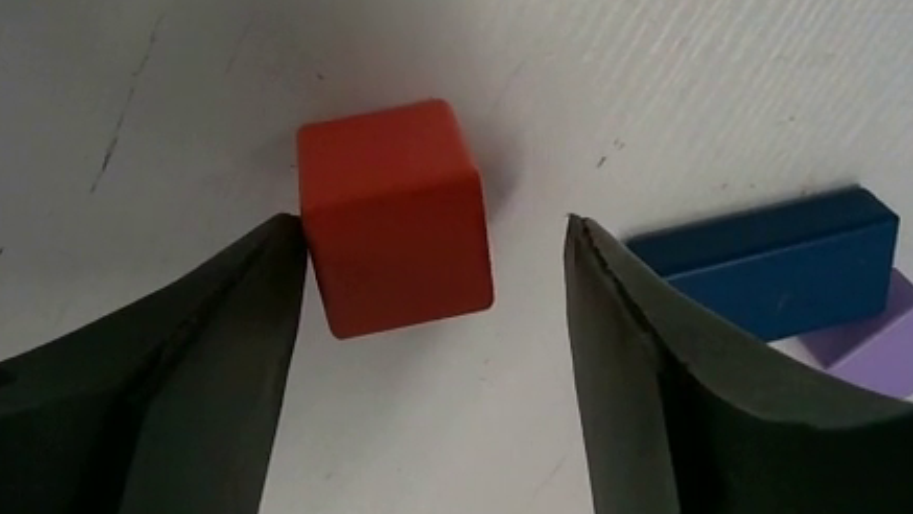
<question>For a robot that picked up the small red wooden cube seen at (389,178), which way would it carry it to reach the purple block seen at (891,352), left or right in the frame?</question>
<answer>right</answer>
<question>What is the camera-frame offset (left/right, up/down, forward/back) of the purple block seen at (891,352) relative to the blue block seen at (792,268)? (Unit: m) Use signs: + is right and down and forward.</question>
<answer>[+0.03, +0.02, +0.02]</answer>
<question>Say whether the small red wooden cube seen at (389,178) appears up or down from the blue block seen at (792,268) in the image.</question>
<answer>up</answer>
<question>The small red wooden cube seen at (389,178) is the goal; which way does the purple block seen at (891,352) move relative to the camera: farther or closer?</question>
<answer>closer</answer>
